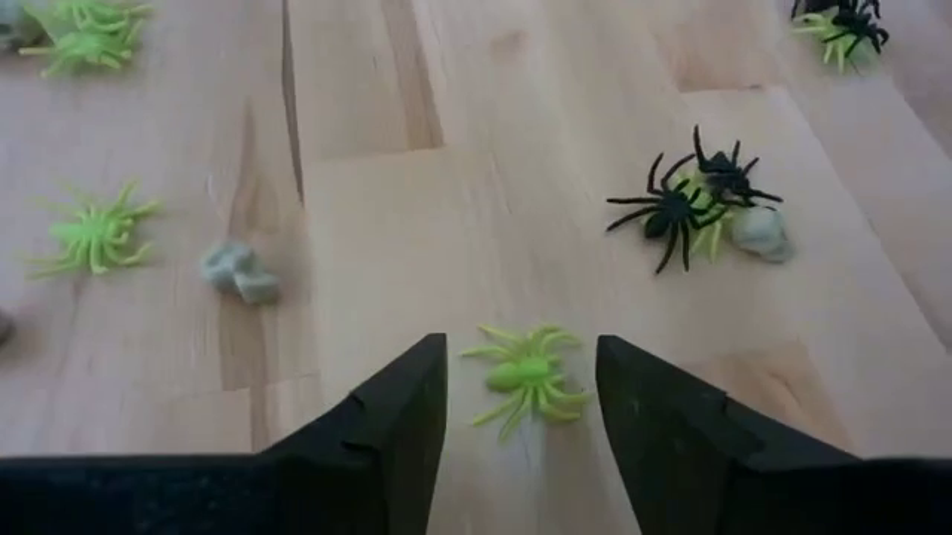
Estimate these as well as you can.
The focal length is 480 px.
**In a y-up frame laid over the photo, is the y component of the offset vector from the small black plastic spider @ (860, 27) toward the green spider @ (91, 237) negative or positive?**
Negative.

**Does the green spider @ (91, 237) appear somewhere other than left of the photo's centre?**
No.

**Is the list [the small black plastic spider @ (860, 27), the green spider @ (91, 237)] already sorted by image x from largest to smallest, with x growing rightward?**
Yes.

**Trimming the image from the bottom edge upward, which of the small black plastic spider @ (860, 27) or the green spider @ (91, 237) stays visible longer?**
The small black plastic spider.

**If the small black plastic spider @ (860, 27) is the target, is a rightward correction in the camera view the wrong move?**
No.

